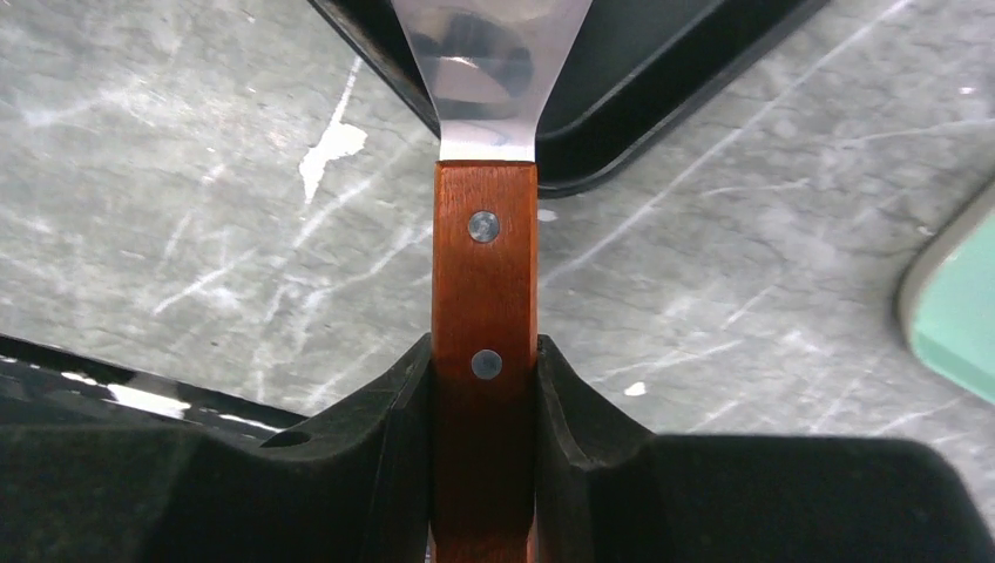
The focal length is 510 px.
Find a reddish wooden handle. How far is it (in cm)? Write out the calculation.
Location: (481, 270)
Endpoints: (433, 362), (535, 362)
Span in the image = 535 - 433 = 102 px
Physical span ≈ 2.3 cm
Depth = focal length * physical span / span in the image = 510 * 2.3 / 102 = 11.5 cm
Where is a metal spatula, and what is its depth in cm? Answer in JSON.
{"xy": [492, 46], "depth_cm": 12.5}
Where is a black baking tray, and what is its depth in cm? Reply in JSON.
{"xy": [661, 52], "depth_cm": 17.5}
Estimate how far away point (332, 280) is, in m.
0.204
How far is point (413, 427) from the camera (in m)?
0.091
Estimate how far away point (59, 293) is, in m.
0.192
